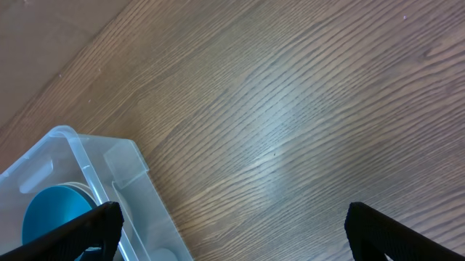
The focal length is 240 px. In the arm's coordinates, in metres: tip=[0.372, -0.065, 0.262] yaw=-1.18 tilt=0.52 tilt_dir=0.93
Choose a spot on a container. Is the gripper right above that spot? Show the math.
Container: at (78, 153)
Where the gripper would land: (281, 154)
Error right in the image ≈ -0.247 m
Error up in the image ≈ 0.004 m
Image right, in the arm's axes = (cos(yaw), sin(yaw)) = (cos(-1.18), sin(-1.18)) = (0.381, -0.925)
Image up, in the arm's axes = (-sin(yaw), cos(yaw)) = (0.925, 0.381)
Move = error right × image right + error up × image up = -0.247 × (0.381, -0.925) + 0.004 × (0.925, 0.381) = (-0.090, 0.230) m
New position = tip + move = (0.372, -0.065) + (-0.090, 0.230) = (0.282, 0.165) m
Length of the move = √((-0.090)² + 0.230²) = 0.247 m
Lined up (within 0.02 m)? 0.247 ≥ 0.02, so no
